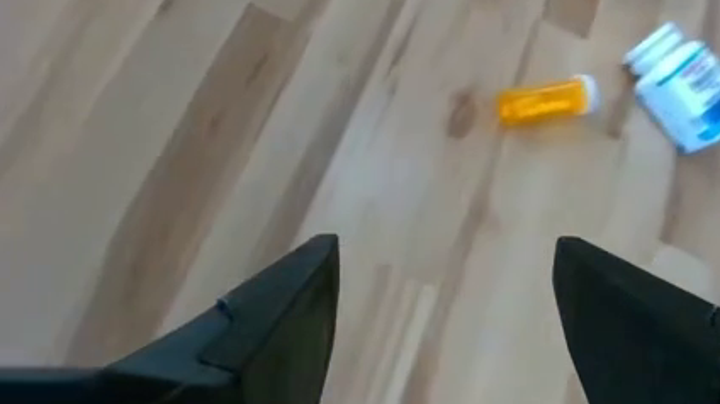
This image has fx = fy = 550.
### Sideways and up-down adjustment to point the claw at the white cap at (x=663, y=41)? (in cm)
Right by 16.4 cm; up by 0.8 cm

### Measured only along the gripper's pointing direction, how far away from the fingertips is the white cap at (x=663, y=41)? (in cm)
Around 28.7 cm

